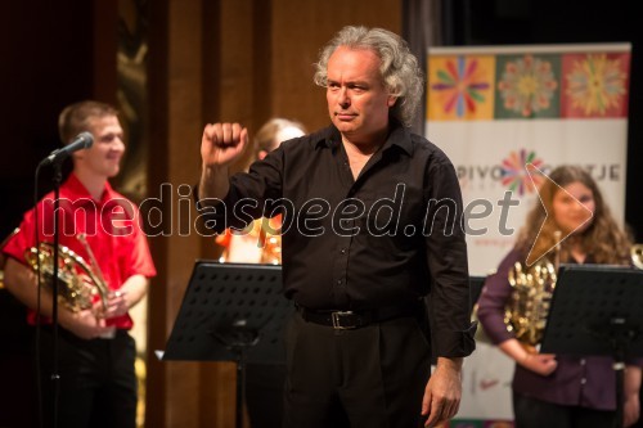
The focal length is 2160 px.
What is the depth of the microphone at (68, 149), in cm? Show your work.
Opposite edges: (40, 163), (93, 137)
Actual size across the view ≈ 22.3 cm
Apparent size = √((93 - 40)² + (163 - 137)²) = 59 px
Distance from the camera = focal length · actual size / apparent size = 2160 · 22.3 / 59 = 816.4 cm
